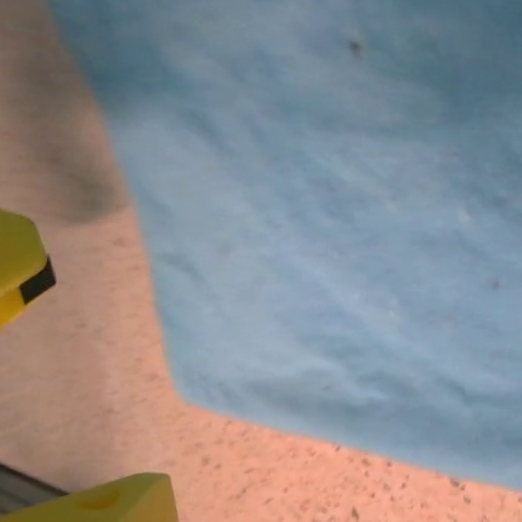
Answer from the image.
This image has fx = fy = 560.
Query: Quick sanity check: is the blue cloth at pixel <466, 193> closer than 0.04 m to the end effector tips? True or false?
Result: false
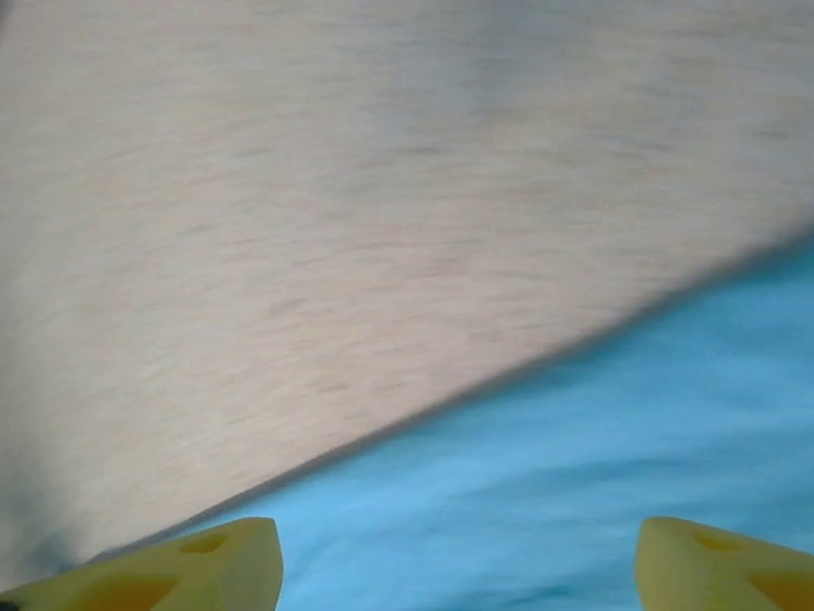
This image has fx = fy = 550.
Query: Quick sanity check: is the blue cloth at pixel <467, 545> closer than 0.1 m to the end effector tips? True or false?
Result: false
